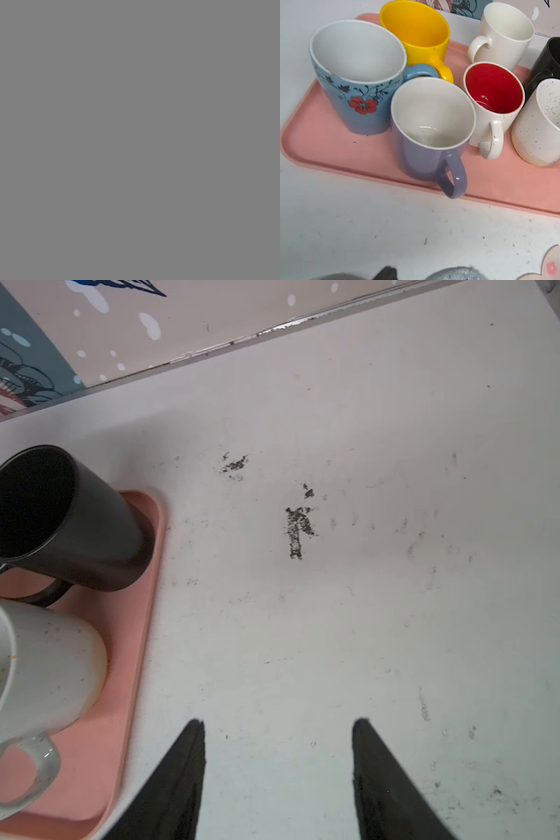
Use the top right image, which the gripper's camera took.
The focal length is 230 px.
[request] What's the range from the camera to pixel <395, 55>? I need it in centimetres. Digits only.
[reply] 27.0
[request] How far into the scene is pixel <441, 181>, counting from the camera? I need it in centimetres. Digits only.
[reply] 27.4
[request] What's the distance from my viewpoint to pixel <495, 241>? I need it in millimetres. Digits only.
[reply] 270
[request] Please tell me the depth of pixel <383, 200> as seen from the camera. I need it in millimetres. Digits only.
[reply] 288
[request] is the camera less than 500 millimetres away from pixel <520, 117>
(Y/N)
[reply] Y
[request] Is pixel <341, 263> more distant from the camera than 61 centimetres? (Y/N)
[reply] N
